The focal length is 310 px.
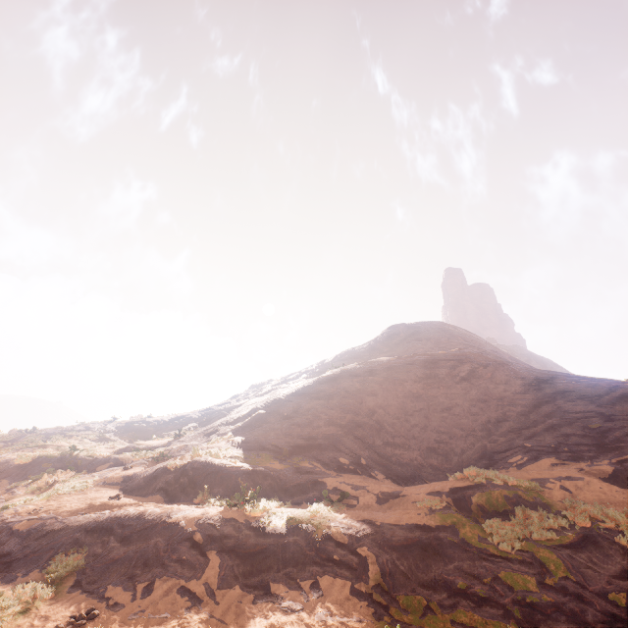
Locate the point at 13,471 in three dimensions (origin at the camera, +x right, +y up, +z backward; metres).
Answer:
(-14.11, -7.39, -14.73)

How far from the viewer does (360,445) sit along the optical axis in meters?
12.9

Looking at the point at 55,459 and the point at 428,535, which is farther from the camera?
the point at 55,459

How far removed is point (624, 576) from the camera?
4.98 m

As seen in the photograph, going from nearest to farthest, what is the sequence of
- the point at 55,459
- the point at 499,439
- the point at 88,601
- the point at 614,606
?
the point at 614,606, the point at 88,601, the point at 499,439, the point at 55,459

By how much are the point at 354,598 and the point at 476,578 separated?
2.05m

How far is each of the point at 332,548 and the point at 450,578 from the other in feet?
7.05

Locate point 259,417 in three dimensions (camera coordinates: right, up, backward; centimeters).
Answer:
(-279, -530, -1606)

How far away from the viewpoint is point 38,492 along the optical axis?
1220cm

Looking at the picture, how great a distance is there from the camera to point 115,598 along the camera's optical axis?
215 inches

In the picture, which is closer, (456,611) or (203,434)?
(456,611)

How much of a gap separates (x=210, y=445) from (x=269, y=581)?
8.40 metres

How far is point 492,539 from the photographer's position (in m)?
6.06

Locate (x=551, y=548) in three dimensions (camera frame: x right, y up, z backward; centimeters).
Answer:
(429, -422, -566)

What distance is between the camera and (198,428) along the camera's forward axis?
987 inches

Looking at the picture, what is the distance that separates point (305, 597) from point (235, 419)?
13.4m

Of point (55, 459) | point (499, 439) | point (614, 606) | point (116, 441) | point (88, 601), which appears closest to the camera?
point (614, 606)

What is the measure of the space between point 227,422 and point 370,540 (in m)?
13.4

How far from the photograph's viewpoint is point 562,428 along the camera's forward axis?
11.7 m

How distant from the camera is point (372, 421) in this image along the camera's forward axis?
1455 cm

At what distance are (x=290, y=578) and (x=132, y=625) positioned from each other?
2497mm

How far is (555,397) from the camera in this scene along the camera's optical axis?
1366 cm

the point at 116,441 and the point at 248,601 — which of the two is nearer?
the point at 248,601
